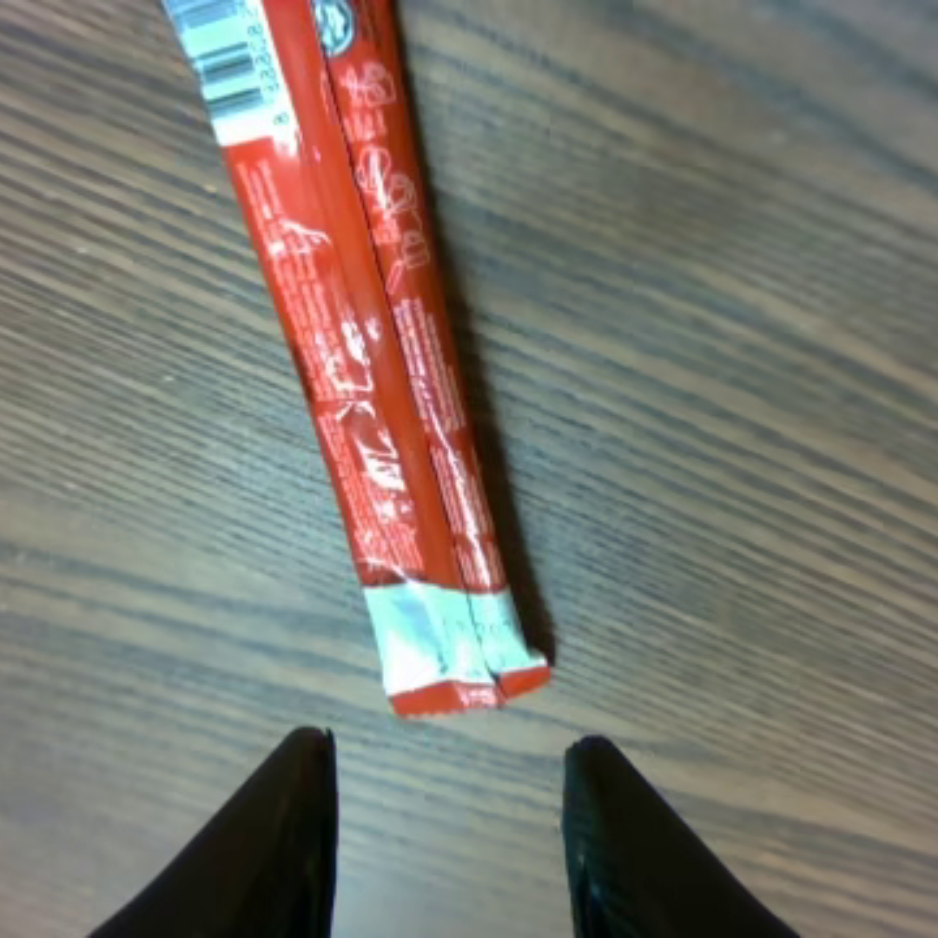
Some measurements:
Is the thin red foil packet at pixel [295, 61] closest to the left or right edge of the photo? -> left
If I push the thin red foil packet at pixel [295, 61] from its left side, will it move toward the centre or away from the centre of the photo? -> toward the centre
